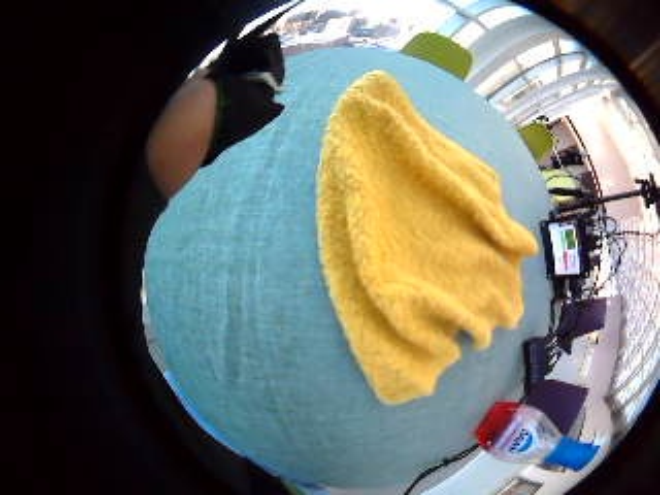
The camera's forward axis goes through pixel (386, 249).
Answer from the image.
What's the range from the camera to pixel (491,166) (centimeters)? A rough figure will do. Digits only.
21
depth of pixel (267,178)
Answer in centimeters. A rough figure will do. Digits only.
10
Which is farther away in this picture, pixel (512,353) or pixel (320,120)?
pixel (512,353)
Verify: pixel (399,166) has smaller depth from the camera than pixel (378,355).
Nope
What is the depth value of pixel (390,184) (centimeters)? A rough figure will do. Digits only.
12
